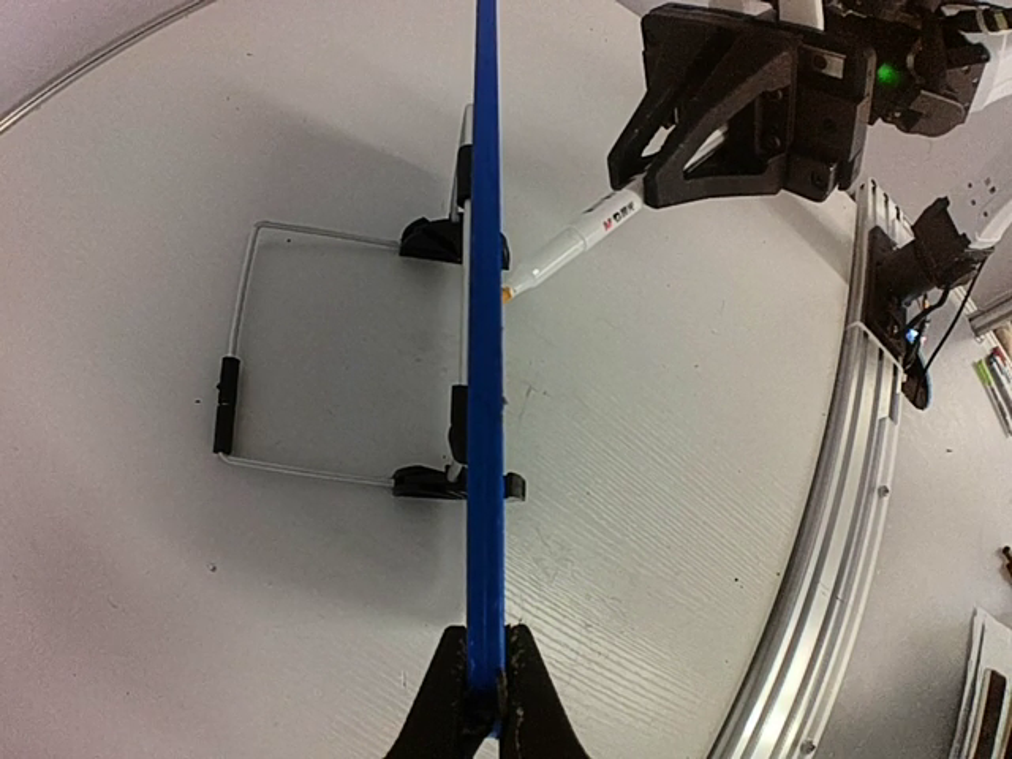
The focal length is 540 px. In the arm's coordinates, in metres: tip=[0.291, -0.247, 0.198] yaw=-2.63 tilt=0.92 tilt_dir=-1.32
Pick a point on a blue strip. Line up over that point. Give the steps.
Blue strip: pixel (486, 521)
Spot straight below the gripper: (378, 613)
Error right in the image ≈ -0.009 m (measured parallel to the ground, though from here the point appears right of the landing spot)
Error up in the image ≈ 0.021 m
Image right, in the arm's axes = (cos(yaw), sin(yaw)) = (cos(-2.63), sin(-2.63)) = (-0.872, -0.490)
Image up, in the arm's axes = (-sin(yaw), cos(yaw)) = (0.490, -0.872)
Move = error right × image right + error up × image up = -0.009 × (-0.872, -0.490) + 0.021 × (0.490, -0.872) = (0.018, -0.014) m
Target = tip + move = (0.291, -0.247) + (0.018, -0.014) = (0.309, -0.261) m
Distance to move = √(0.018² + (-0.014)²) = 0.023 m
Lined up to begin with (within 0.02 m)? 0.023 ≥ 0.02, so no
